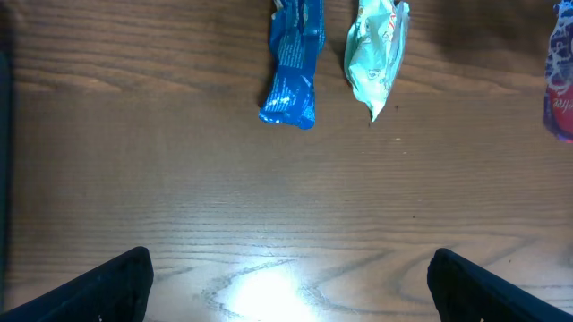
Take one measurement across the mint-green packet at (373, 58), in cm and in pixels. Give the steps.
Physical span ≈ 5.7 cm
Endpoints: (344, 54), (400, 63)
Apparent span = √((400 − 344)² + (63 − 54)²) = 57 px
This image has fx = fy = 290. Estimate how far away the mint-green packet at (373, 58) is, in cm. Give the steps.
Distance from the camera = focal length × physical span / apparent span = 290 × 5.7 / 57 = 29.0 cm
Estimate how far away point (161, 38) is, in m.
0.283
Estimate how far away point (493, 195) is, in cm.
34.9
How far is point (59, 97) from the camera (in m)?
0.271
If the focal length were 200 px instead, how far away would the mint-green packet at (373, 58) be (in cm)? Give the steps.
Distance from the camera = focal length × physical span / apparent span = 200 × 5.7 / 57 = 20.0 cm
